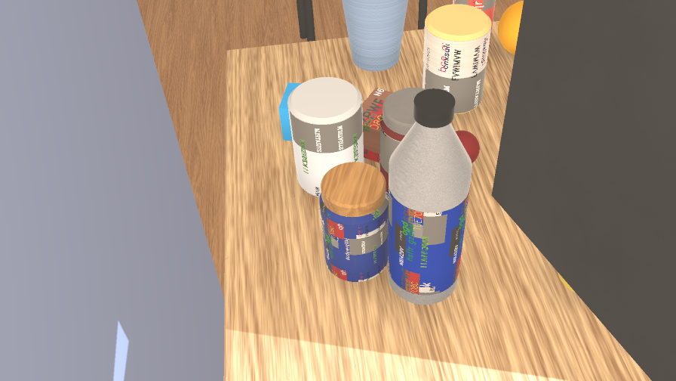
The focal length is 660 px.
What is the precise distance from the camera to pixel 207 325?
111.2 centimetres

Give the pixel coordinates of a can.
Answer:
(324, 128)

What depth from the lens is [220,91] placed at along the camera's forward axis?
2.419 metres

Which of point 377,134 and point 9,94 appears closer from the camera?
point 9,94

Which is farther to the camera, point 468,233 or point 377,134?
point 377,134

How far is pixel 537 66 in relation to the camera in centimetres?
39.5

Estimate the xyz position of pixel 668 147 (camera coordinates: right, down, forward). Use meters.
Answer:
(0.159, -0.021, 0.318)

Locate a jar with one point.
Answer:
(354, 221)

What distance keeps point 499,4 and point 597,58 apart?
2560 millimetres

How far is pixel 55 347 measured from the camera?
47.6 cm

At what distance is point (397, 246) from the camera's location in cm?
56.9

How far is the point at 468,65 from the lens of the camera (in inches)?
29.24

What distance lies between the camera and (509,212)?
485mm

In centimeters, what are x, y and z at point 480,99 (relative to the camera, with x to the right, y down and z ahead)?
(17.3, -11.0, 80.1)

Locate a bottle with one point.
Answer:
(428, 202)

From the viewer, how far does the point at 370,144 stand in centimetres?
73.0

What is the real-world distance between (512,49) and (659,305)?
54.6 centimetres

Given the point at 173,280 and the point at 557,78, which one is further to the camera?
the point at 173,280

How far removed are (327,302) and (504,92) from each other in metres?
0.374

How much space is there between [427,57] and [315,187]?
0.674ft
